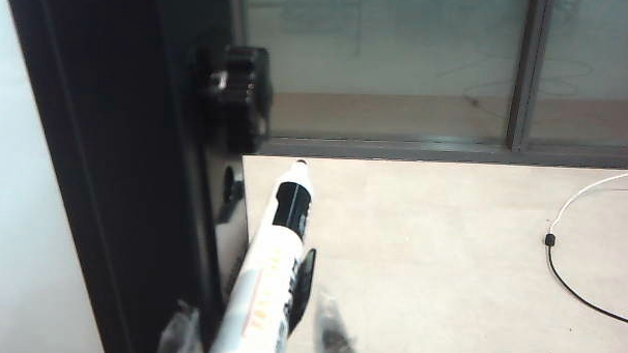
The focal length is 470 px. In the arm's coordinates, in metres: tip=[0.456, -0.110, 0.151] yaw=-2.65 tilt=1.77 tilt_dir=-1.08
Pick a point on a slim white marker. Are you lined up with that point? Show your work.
Slim white marker: at (265, 292)
Where the gripper would land, going straight down: (258, 332)
Offset right in the image ≈ 0.001 m
Offset up in the image ≈ 0.012 m
Image right, in the arm's axes = (cos(yaw), sin(yaw)) = (cos(-2.65), sin(-2.65)) = (-0.882, -0.472)
Image up, in the arm's axes = (-sin(yaw), cos(yaw)) = (0.472, -0.882)
Move = offset right × image right + offset up × image up = 0.001 × (-0.882, -0.472) + 0.012 × (0.472, -0.882) = (0.005, -0.011) m
Target = tip + move = (0.456, -0.110) + (0.005, -0.011) = (0.461, -0.121) m
Distance to move = √(0.005² + (-0.011)²) = 0.012 m
Lined up (within 0.02 m)? 0.012 < 0.02, so yes
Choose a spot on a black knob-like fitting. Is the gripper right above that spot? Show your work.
Black knob-like fitting: at (235, 89)
Where the gripper would land, going straight down: (258, 332)
Offset right in the image ≈ -0.004 m
Offset up in the image ≈ 0.011 m
Image right, in the arm's axes = (cos(yaw), sin(yaw)) = (cos(-2.65), sin(-2.65)) = (-0.882, -0.472)
Image up, in the arm's axes = (-sin(yaw), cos(yaw)) = (0.472, -0.882)
Move = offset right × image right + offset up × image up = -0.004 × (-0.882, -0.472) + 0.011 × (0.472, -0.882) = (0.009, -0.008) m
Target = tip + move = (0.456, -0.110) + (0.009, -0.008) = (0.465, -0.118) m
Distance to move = √(0.009² + (-0.008)²) = 0.012 m
Lined up (within 0.02 m)? 0.012 < 0.02, so yes
